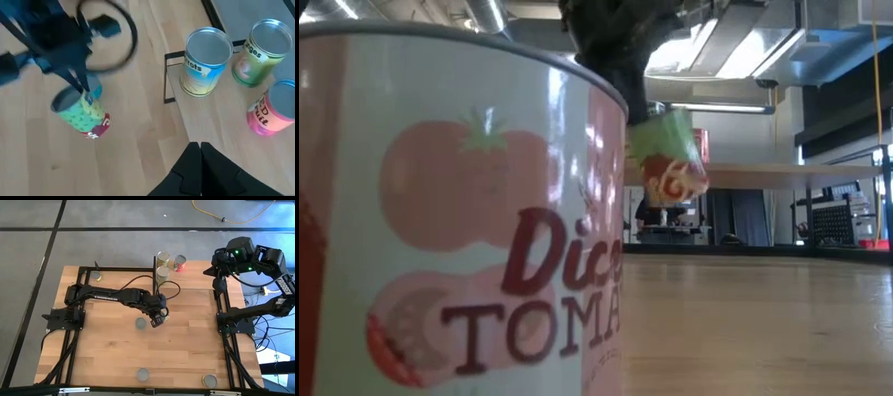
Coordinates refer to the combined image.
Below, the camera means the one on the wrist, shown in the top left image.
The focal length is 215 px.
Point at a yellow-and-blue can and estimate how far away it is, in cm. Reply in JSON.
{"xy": [203, 63], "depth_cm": 29.6}
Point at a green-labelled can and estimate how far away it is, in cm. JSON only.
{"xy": [261, 53], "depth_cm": 31.7}
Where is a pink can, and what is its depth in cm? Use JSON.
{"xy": [278, 109], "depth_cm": 29.6}
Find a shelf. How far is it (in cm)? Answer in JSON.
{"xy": [242, 119], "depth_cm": 37.4}
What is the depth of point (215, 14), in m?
0.636
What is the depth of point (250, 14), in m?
1.840
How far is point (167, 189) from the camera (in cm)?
6.1
